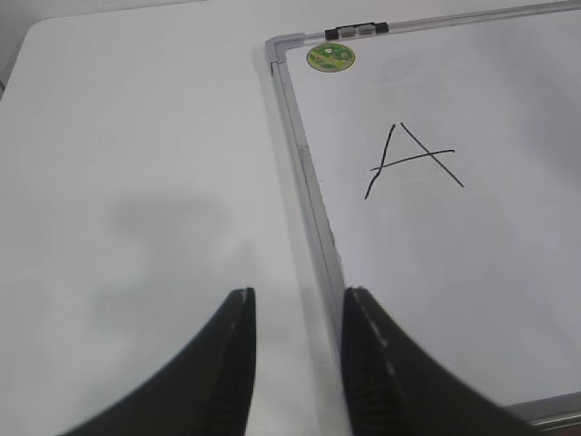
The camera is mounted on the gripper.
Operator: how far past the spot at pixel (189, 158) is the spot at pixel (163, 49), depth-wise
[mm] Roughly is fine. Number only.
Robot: 116
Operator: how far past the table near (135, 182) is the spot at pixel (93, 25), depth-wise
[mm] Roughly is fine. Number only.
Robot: 173
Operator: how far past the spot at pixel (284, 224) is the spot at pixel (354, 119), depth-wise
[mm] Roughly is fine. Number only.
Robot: 71
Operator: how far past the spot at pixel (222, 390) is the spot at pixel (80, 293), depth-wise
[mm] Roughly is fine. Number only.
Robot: 278
